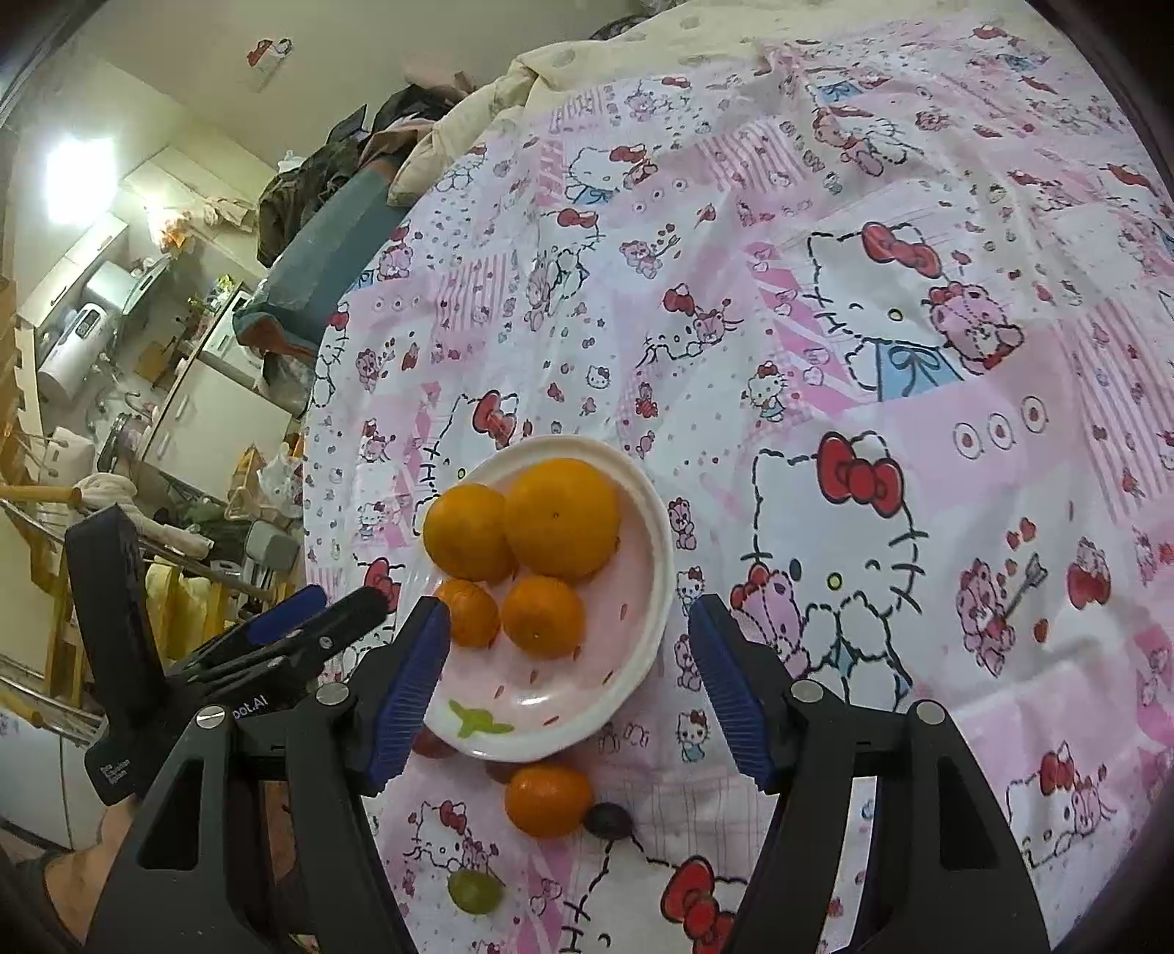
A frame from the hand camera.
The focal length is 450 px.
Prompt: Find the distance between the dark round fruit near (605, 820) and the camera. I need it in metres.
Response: 0.171 metres.

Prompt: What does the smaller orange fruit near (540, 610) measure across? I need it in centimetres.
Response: 4.4 centimetres.

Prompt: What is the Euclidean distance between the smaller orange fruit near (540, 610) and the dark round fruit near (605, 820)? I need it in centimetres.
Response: 11.2 centimetres.

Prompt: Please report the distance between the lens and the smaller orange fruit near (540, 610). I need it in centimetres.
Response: 22.2 centimetres.

